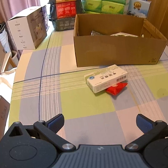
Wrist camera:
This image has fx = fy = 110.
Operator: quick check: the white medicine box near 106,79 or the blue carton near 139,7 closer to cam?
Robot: The white medicine box
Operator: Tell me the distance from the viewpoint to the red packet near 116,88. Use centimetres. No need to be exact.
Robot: 32 centimetres
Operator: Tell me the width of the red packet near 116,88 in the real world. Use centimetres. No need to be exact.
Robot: 3 centimetres
